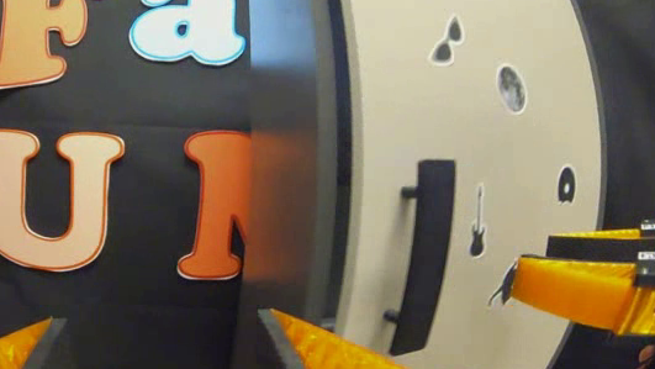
Operator: Distance of the surface at (227, 258) from the lens? Tell me briefly.
Robot: Along the camera's viewing axis, the surface at (227, 258) is 65.6 cm out.
Operator: Give the depth of the surface at (257, 70) relative to the camera. Tell me briefly.
Robot: The surface at (257, 70) sits 54.9 cm from the camera.
Operator: Looking at this photo, what's the depth of the surface at (265, 132)? Tell me briefly.
Robot: Measured from the camera, the surface at (265, 132) is 49.5 cm away.
Operator: If I'm looking through this camera, how far away is the surface at (323, 230)? Tell me briefly.
Robot: In camera coordinates, the surface at (323, 230) has a depth of 29.4 cm.
Operator: Find the distance between the surface at (220, 72) and the camera. Tell me briefly.
Robot: In camera coordinates, the surface at (220, 72) has a depth of 67.6 cm.
Operator: The surface at (265, 132) from the surface at (220, 72), distance? Tell me briefly.
Robot: The Euclidean distance from the surface at (265, 132) to the surface at (220, 72) measures 26.6 cm.
Operator: From the viewpoint of this shot, is the surface at (40, 243) under 30 cm away? Return a boolean.
Robot: false
